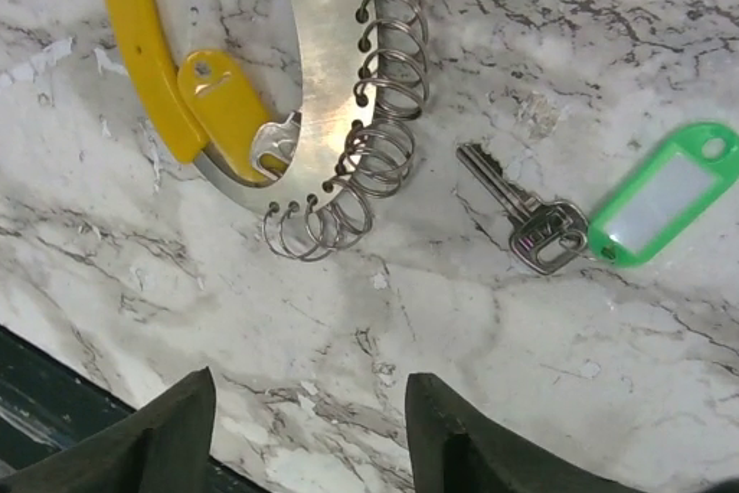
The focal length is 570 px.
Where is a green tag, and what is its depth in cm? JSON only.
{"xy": [699, 160], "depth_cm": 15.8}
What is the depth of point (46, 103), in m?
0.23
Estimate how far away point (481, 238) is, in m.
0.19
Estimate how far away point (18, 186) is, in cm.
26.0
